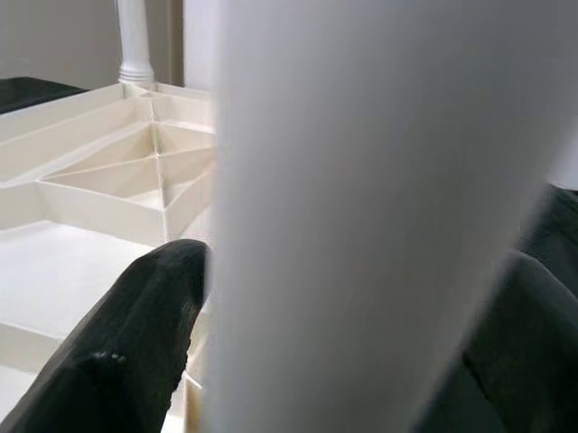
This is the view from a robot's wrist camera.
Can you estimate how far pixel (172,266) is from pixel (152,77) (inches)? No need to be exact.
20
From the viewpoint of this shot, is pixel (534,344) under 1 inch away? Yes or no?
no
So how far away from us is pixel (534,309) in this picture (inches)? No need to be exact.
3
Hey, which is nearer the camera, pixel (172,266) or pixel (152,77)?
pixel (172,266)
